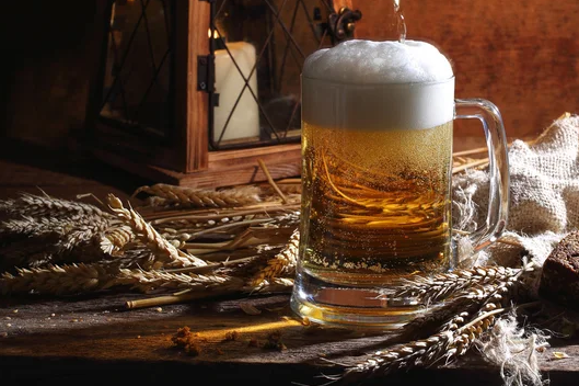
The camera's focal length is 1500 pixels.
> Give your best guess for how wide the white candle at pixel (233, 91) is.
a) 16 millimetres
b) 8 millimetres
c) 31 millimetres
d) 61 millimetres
c
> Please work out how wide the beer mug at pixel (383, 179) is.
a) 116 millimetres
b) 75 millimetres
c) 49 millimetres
a
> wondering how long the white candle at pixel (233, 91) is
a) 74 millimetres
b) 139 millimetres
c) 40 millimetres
a
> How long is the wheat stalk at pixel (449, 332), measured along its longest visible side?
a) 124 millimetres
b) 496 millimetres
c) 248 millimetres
a
